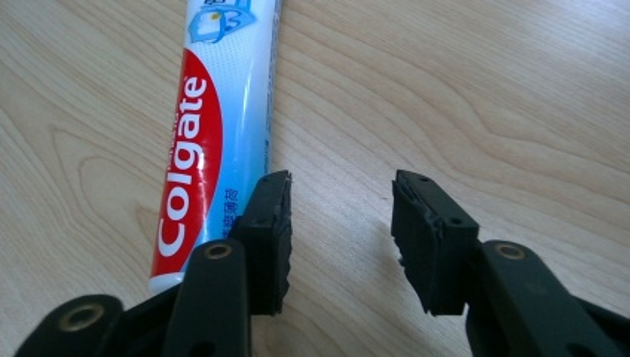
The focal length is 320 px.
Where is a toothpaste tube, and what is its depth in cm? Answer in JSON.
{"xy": [223, 109], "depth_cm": 12.0}
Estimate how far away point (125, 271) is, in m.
0.135
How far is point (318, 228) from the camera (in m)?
0.134
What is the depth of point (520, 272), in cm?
6.1
